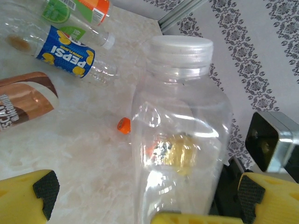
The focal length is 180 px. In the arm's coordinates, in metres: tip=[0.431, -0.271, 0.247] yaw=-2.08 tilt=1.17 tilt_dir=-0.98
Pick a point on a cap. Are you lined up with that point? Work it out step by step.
Cap: at (181, 46)
Where the gripper would land if lowered vertically: (16, 199)
Gap right in the picture: about -0.008 m (measured in the arm's xy plane; from this camera angle, the point appears right of the landing spot)
Gap up in the picture: about 0.065 m
Picture right, in the arm's axes = (cos(yaw), sin(yaw)) = (cos(-2.08), sin(-2.08)) = (-0.487, -0.873)
Picture up, in the arm's axes = (-sin(yaw), cos(yaw)) = (0.873, -0.487)
Move = gap right * picture right + gap up * picture up = -0.008 * (-0.487, -0.873) + 0.065 * (0.873, -0.487) = (0.061, -0.025) m
New position = tip + move = (0.431, -0.271) + (0.061, -0.025) = (0.492, -0.296) m
Length of the move = sqrt(0.061^2 + (-0.025)^2) = 0.066 m
Lined up (within 0.02 m)? 0.066 >= 0.02, so no
